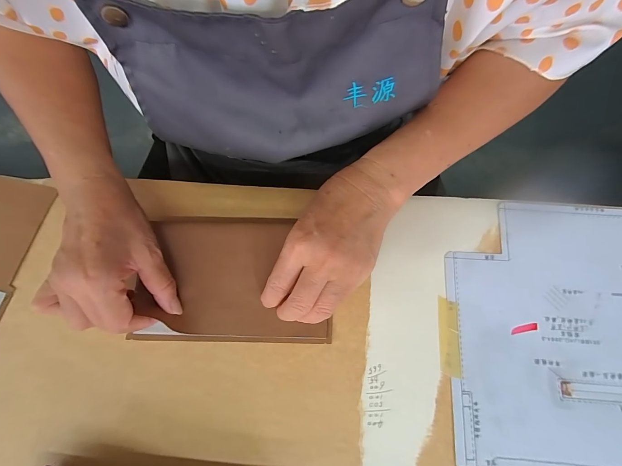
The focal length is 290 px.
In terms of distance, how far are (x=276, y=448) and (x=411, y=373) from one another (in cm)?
13.4

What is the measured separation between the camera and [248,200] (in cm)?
30.6

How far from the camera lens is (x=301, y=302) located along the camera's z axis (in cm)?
22.3

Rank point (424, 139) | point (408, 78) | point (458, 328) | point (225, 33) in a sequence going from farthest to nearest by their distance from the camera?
point (458, 328) → point (424, 139) → point (408, 78) → point (225, 33)

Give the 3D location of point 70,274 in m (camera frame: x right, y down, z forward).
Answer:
(-0.180, 0.031, 0.216)

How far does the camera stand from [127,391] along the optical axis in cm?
25.8

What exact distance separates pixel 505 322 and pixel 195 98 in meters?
0.331

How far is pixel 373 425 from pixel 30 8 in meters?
0.421

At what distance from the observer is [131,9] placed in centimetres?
18.2

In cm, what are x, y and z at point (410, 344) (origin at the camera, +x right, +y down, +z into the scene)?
(9.1, 10.3, 26.4)

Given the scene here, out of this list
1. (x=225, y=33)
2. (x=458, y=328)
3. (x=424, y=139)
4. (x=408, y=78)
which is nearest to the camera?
(x=225, y=33)

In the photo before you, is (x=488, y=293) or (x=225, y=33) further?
(x=488, y=293)

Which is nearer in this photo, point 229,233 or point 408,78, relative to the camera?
point 408,78

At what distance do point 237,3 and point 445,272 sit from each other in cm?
26.8

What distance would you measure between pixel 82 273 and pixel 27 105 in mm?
167

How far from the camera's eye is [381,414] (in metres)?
0.251

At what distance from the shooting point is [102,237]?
8.86 inches

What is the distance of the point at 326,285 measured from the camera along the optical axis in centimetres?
22.5

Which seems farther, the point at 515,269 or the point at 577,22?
the point at 515,269

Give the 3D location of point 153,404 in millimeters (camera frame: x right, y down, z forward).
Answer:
(-139, 153, 254)

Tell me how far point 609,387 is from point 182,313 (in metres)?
0.387

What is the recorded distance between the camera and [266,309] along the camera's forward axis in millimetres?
274

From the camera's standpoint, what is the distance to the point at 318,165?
36.3cm
